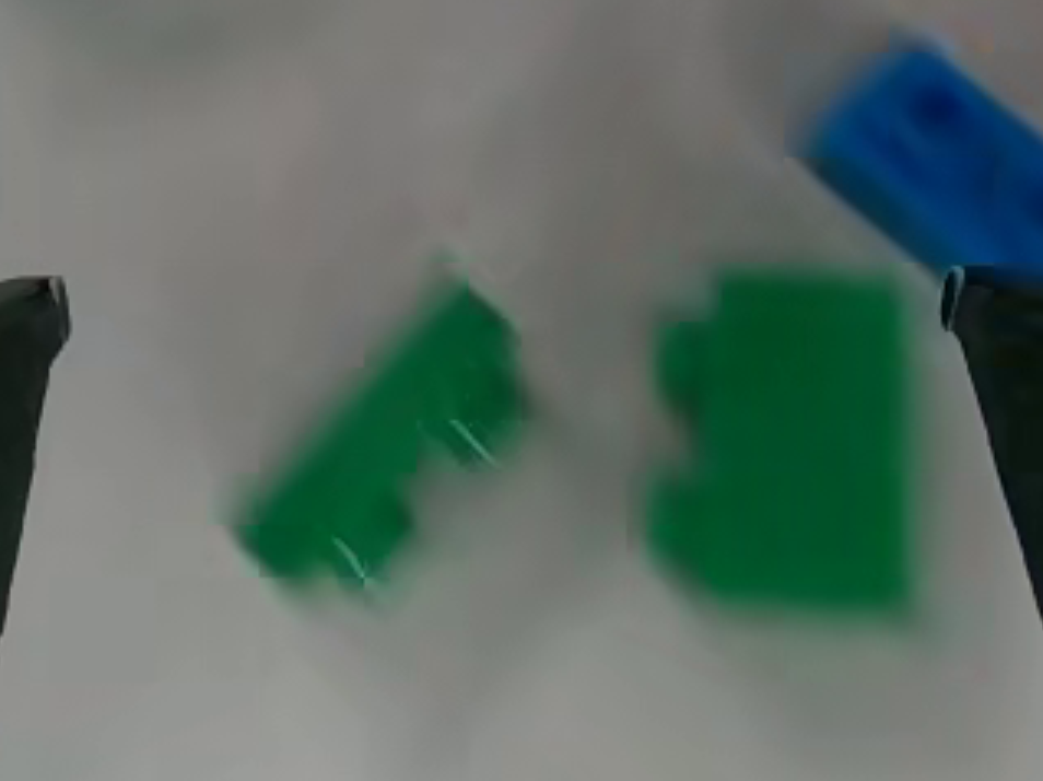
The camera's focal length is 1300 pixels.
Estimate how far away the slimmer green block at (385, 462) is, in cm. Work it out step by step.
Physical size ~ 3.4 cm
Edges: (283, 578), (509, 323)
Size in the image = sqrt((509 - 283)**2 + (578 - 323)**2) = 341 px
Distance = focal length * physical size / size in the image = 1300 * 3.4 / 341 = 13.0 cm
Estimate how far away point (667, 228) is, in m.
0.152
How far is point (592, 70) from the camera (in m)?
0.158
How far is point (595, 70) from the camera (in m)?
0.158
